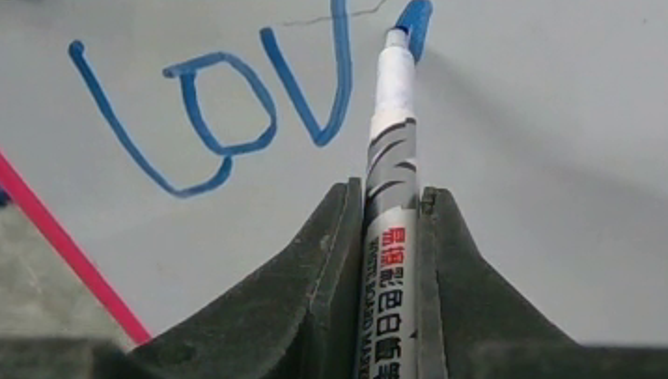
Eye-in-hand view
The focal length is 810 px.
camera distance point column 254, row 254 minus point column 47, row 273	-6.2 inches
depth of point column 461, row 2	7.0 inches
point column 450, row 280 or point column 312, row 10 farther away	point column 312, row 10
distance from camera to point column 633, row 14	7.0 inches
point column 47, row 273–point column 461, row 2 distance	11.2 inches
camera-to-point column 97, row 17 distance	7.2 inches
